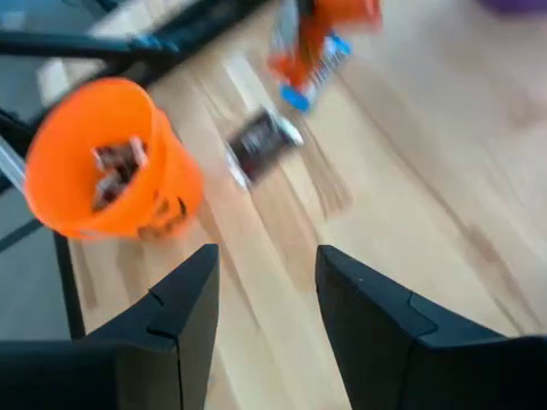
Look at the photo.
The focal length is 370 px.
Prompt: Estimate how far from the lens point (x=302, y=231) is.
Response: 351 mm.

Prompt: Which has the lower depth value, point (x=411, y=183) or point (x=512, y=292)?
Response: Point (x=512, y=292).

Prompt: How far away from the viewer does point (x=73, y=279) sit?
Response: 418 mm.

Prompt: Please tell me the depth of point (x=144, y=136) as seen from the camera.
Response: 373 mm.

